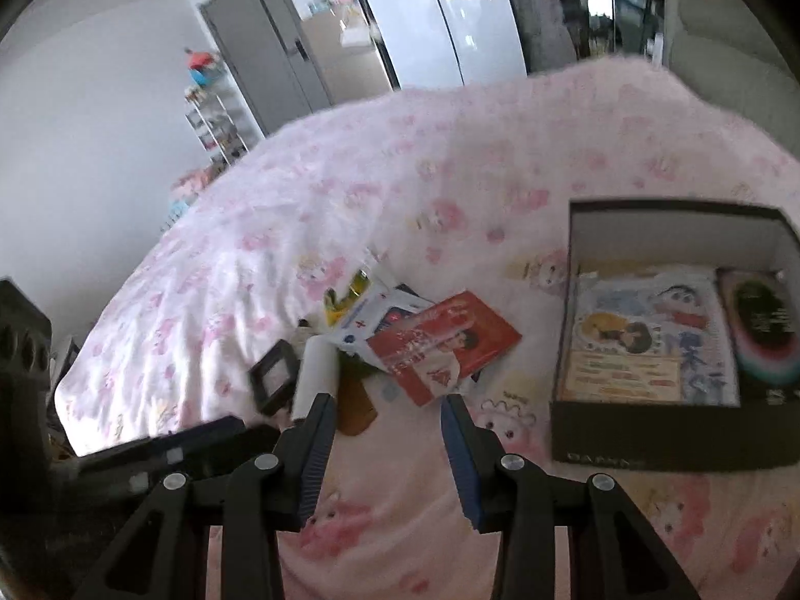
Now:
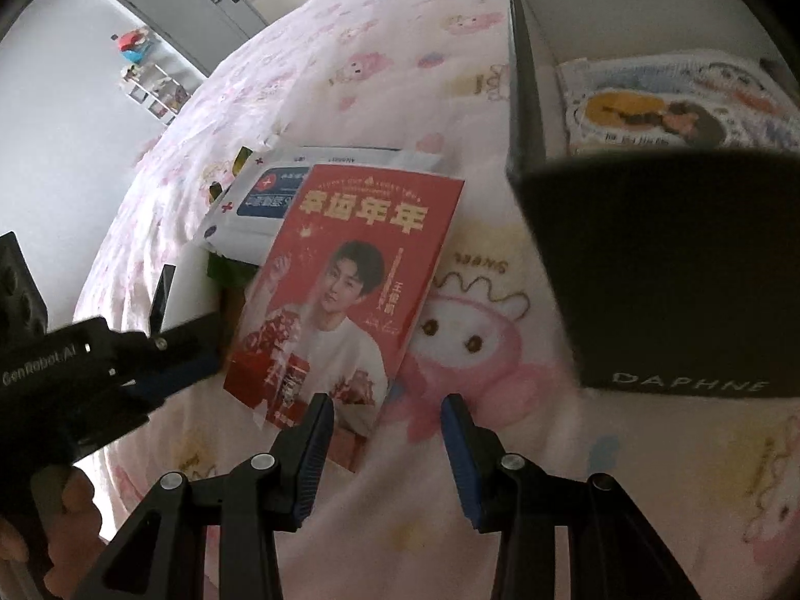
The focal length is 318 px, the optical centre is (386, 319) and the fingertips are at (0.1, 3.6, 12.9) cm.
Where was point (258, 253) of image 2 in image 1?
[389, 367]
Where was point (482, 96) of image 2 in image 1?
[526, 280]
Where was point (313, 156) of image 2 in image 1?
[424, 308]
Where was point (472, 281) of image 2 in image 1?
[511, 406]
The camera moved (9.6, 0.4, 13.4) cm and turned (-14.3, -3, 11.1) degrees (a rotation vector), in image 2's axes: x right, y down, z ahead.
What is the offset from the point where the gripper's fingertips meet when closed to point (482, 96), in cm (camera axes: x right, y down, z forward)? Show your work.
Same point in image 1: (526, 280)
Lens distortion: too large to triangulate
Estimated depth ≈ 18.7 cm
Right of the camera ≈ 7.2 cm
Down from the camera ≈ -16.7 cm
From the fingertips = (right, down, depth) - fingertips = (7.2, -16.7, 18.7) - (0.1, 3.6, 12.9) = (7.1, -20.3, 5.8) cm
Would the fingertips close on that exact spot? no
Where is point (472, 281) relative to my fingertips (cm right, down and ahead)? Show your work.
Same point in image 1: (511, 406)
Lens distortion: too large to triangulate
Estimated depth ≈ 13.0 cm
Right of the camera = (x - centre x) · depth / focal length = (472 - 386) · 13.0 / 318 = 3.5 cm
Down from the camera = (y - centre y) · depth / focal length = (281 - 319) · 13.0 / 318 = -1.6 cm
From the fingertips = (right, down, depth) - fingertips = (3.5, -1.6, 13.0) - (0.1, 3.6, 12.9) = (3.4, -5.2, 0.1) cm
Would the fingertips close on that exact spot? no
